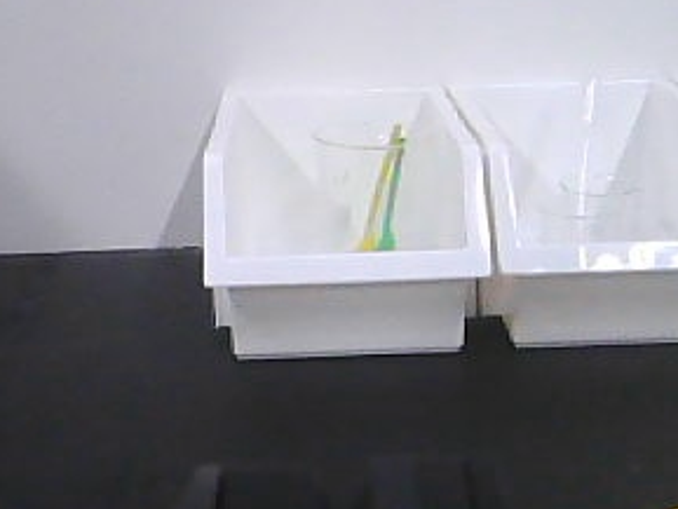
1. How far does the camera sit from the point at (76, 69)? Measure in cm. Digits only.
81.5
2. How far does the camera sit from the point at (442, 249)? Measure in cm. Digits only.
68.2
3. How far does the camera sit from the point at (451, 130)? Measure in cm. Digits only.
68.8
